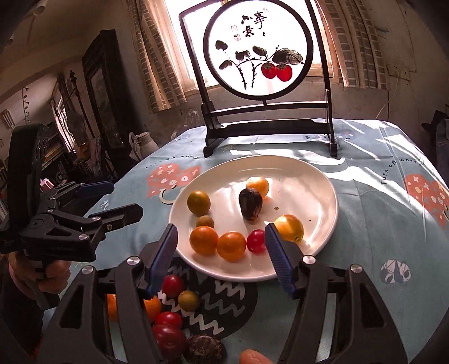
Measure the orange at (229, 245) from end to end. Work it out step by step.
Real size ≈ 3.3 cm
Edges: (217, 242), (245, 250)
Size in pixels = √((245 - 217)² + (250 - 242)²) = 29 px
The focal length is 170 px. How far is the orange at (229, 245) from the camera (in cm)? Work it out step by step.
Distance from the camera = focal length · real size / size in pixels = 170 · 3.3 / 29 = 19.3 cm
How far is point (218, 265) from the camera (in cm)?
19.4
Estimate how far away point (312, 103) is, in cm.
35.2
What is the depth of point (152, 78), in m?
0.941
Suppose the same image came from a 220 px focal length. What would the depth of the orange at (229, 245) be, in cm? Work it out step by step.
Distance from the camera = focal length · real size / size in pixels = 220 · 3.3 / 29 = 25.0 cm
